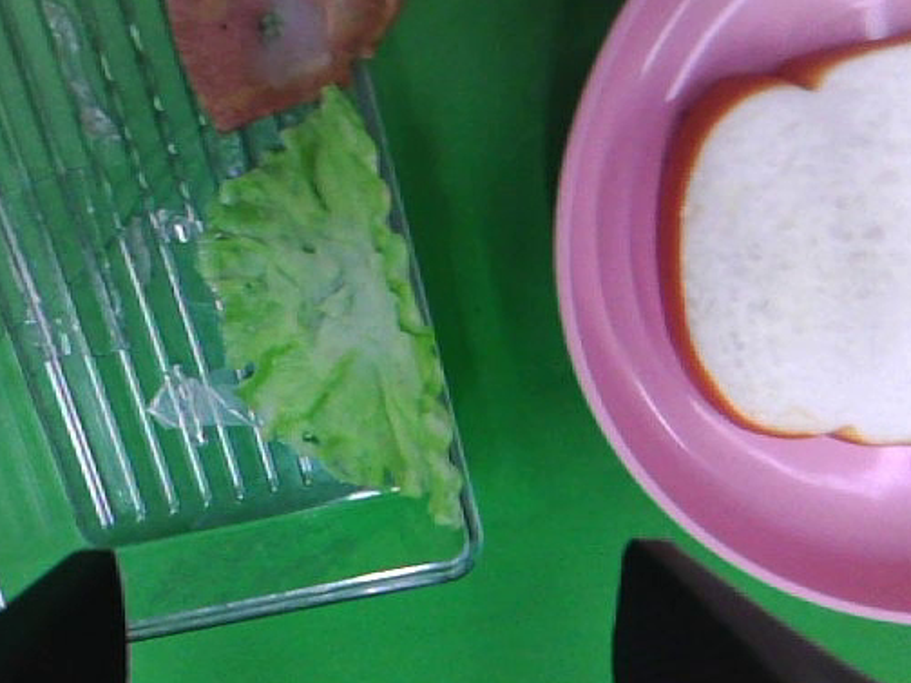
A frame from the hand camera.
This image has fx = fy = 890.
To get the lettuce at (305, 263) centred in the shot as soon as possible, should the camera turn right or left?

Left

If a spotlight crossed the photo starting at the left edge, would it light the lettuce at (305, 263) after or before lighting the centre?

Before

